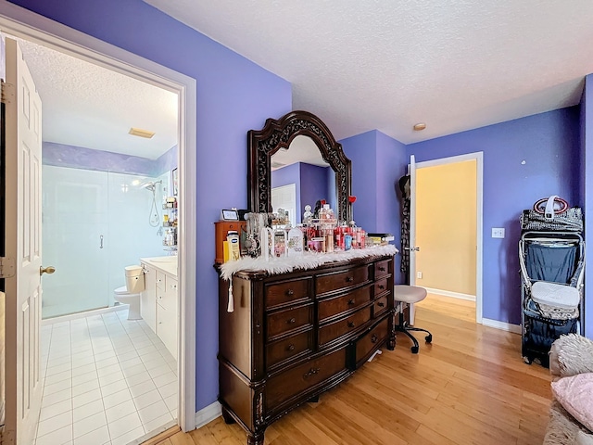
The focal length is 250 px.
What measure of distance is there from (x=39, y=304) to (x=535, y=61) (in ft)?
13.1

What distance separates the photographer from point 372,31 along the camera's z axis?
5.11 feet

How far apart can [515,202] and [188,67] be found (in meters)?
3.60

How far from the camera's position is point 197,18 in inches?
57.3

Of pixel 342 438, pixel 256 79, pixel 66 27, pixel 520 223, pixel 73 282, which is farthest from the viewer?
pixel 73 282

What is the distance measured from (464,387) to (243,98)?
2.74m

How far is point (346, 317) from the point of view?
182cm

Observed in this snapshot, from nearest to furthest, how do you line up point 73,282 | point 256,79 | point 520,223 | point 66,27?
point 66,27 < point 256,79 < point 520,223 < point 73,282

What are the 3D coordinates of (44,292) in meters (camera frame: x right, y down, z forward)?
(-3.40, 0.94, 3.32)

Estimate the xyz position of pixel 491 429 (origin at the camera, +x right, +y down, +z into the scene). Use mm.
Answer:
(1177, 1250, 1490)

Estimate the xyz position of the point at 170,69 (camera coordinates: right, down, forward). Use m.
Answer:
(-0.74, -0.90, 1.45)

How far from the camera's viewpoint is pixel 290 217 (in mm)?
2105

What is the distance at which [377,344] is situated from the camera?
2215 mm

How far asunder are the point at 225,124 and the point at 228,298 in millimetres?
1160

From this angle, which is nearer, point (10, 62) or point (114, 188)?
point (10, 62)

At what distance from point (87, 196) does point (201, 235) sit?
3276mm

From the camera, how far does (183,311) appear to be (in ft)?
4.95

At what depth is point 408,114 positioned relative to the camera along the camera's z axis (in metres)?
2.75

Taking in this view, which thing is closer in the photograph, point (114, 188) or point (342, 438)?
point (342, 438)

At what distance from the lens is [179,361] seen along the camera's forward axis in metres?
1.52

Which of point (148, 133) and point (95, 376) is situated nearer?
point (95, 376)

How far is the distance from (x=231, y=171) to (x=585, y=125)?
117 inches

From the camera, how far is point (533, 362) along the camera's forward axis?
2.24 m
